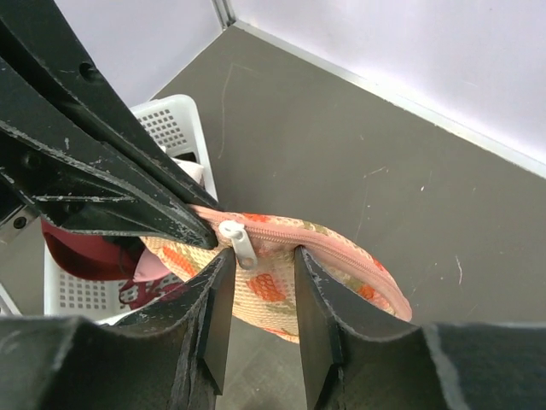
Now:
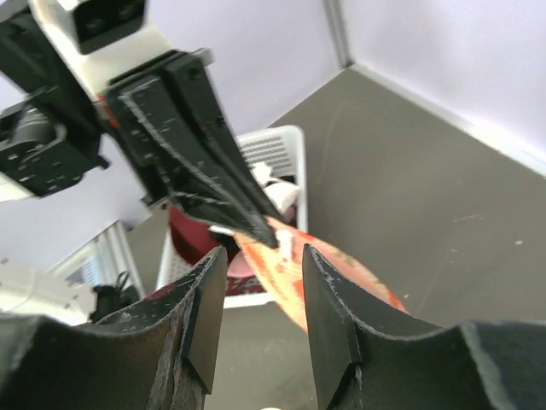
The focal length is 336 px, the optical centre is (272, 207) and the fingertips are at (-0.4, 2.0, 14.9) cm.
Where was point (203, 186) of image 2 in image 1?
[81, 179]
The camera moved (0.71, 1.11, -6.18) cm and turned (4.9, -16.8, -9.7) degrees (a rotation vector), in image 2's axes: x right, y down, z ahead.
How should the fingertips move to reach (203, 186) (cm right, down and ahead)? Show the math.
Match in image 1: (81, 179)
Lens distortion: small
With the camera's turn undone = (81, 179) rotated by (-4.9, 16.8, 9.7) degrees = (200, 189)
Parallax in x = 200 − 203 = -3 px, too small to triangulate
Estimated depth ≈ 22.8 cm
Right of the camera = (x − centre x) × depth / focal length = (203 − 272) × 22.8 / 336 = -4.7 cm
Down from the camera = (y − centre y) × depth / focal length = (186 − 207) × 22.8 / 336 = -1.4 cm
From the fingertips = (right, down, depth) − fingertips = (-4.7, -1.4, 22.8) − (-0.4, 2.0, 14.9) = (-4.3, -3.4, 7.9) cm
Between the fingers? no
